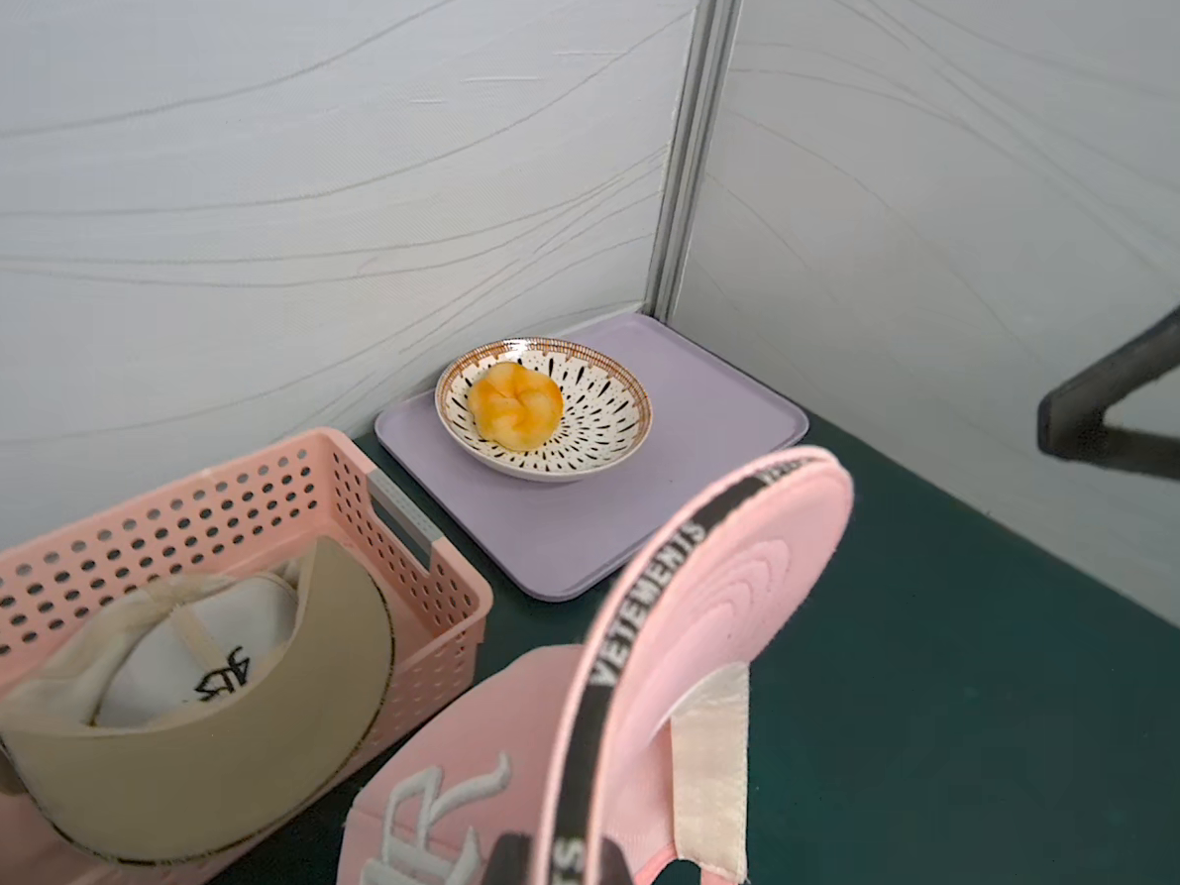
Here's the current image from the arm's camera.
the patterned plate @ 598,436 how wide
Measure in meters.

0.203 m

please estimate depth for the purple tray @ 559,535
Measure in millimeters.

555 mm

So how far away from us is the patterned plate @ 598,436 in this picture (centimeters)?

63.6 cm

